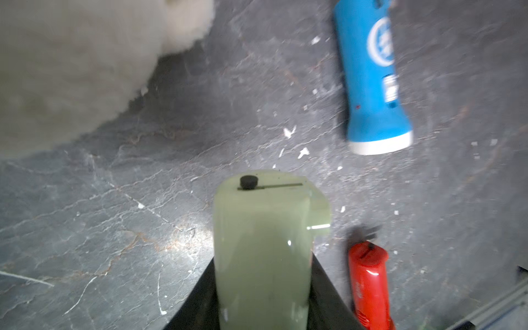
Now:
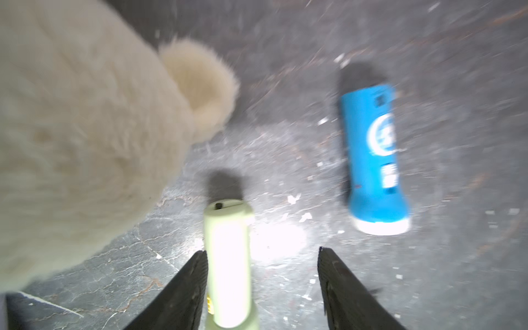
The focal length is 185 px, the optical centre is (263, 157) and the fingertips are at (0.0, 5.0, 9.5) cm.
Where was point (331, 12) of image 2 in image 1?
out of view
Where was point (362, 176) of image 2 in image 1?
[361, 92]
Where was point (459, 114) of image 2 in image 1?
[448, 38]
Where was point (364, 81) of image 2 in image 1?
out of view
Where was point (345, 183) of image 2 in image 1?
[342, 113]
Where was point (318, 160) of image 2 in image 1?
[312, 87]
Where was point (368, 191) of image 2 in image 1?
[369, 106]
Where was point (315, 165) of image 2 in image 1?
[310, 93]
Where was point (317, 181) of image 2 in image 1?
[313, 112]
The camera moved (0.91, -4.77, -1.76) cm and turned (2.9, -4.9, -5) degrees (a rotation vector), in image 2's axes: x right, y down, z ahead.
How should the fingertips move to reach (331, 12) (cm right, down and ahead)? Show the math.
In image 1: out of view, so can't triangulate
Depth by eye ~ 15.6 cm
Right of the camera ~ 5.7 cm
Down from the camera ~ -11.4 cm
From the fingertips = (right, down, depth) - fingertips = (5.7, -11.4, 15.6) - (0.0, 5.0, 9.5) = (5.7, -16.4, 6.1) cm
Would the fingertips close on that exact spot? no
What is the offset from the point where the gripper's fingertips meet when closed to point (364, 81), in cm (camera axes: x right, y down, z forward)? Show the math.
In image 1: out of view, so can't triangulate
Depth by eye ~ 17.3 cm
Right of the camera ~ 9.4 cm
Down from the camera ~ -6.6 cm
From the fingertips = (right, down, depth) - fingertips = (9.4, -6.6, 17.3) - (0.0, 5.0, 9.5) = (9.4, -11.6, 7.8) cm
Would the fingertips close on that exact spot? no
